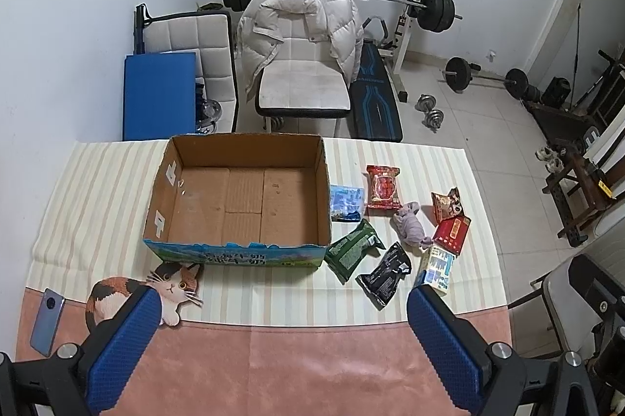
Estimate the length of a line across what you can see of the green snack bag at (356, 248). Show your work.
Actual size ≈ 11.0 cm
Opposite edges: (331, 269), (376, 233)
Apparent size = √((376 - 331)² + (269 - 233)²) = 58 px
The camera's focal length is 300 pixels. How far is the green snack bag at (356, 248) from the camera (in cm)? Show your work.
Depth = focal length × actual size / apparent size = 300 × 11.0 / 58 = 56.9 cm
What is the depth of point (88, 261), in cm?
53.6
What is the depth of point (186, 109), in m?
1.020
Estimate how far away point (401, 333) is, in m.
0.485
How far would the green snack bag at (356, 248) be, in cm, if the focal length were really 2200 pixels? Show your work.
Depth = focal length × actual size / apparent size = 2200 × 11.0 / 58 = 417.2 cm
